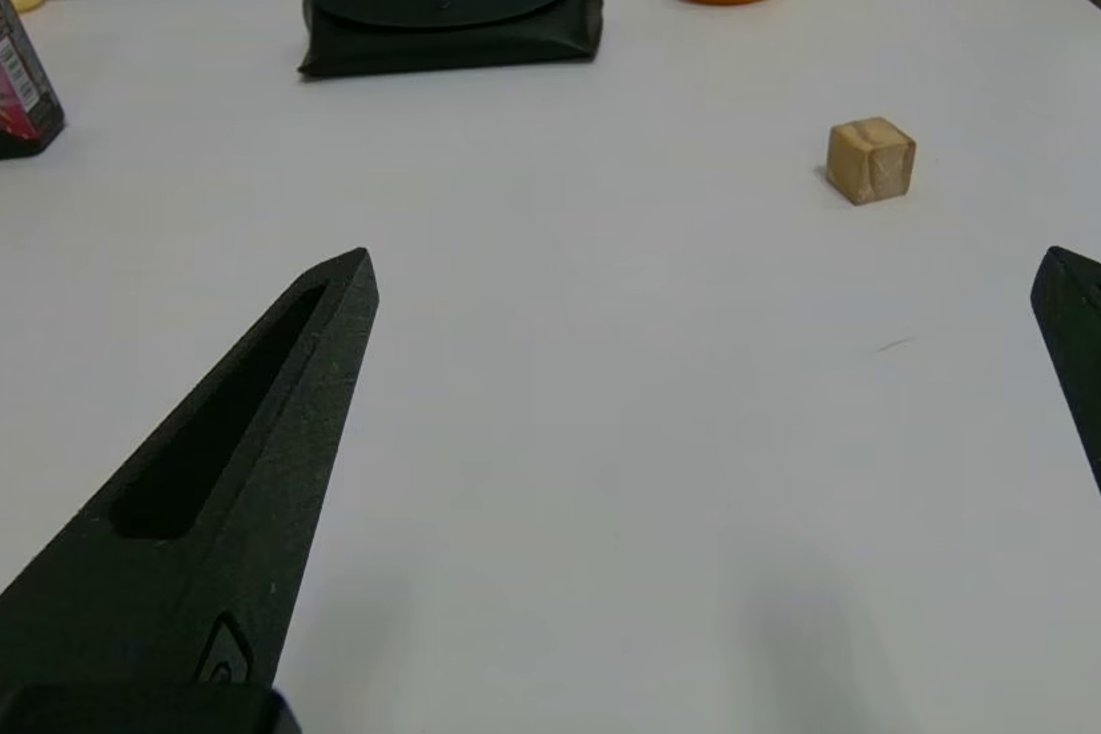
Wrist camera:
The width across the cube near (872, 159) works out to 3.5 cm.
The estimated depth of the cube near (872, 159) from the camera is 34.4 cm.
